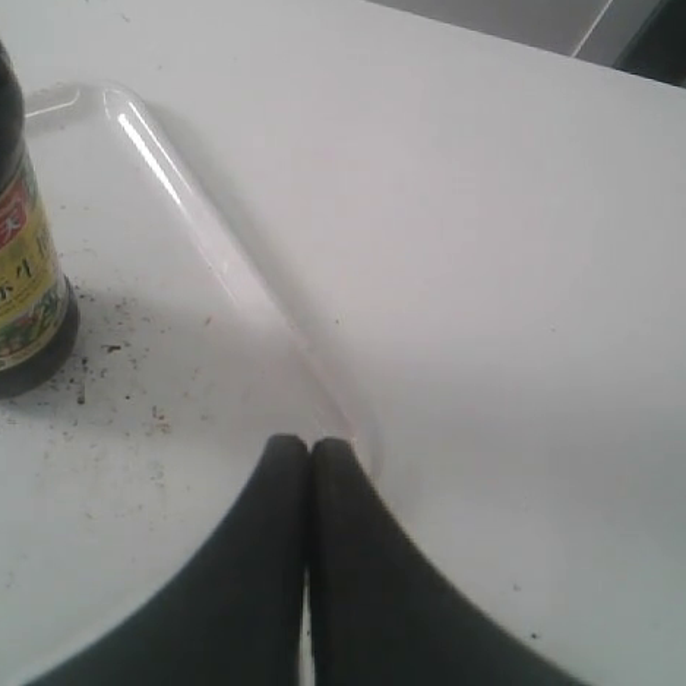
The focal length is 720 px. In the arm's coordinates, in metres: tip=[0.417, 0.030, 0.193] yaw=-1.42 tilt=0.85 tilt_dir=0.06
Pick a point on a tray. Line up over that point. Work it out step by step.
Tray: pixel (21, 524)
Where the gripper would land: (244, 606)
Error right in the picture ≈ -0.089 m
Error up in the picture ≈ 0.028 m
Picture right, in the arm's axes = (cos(yaw), sin(yaw)) = (cos(-1.42), sin(-1.42)) = (0.150, -0.989)
Picture up, in the arm's axes = (-sin(yaw), cos(yaw)) = (0.989, 0.150)
Move = error right × picture right + error up × picture up = -0.089 × (0.150, -0.989) + 0.028 × (0.989, 0.150) = (0.014, 0.092) m
New position = tip + move = (0.417, 0.030) + (0.014, 0.092) = (0.431, 0.122) m
Distance to move = √(0.014² + 0.092²) = 0.093 m
Already lined up (within 0.02 m)? 0.093 ≥ 0.02, so no
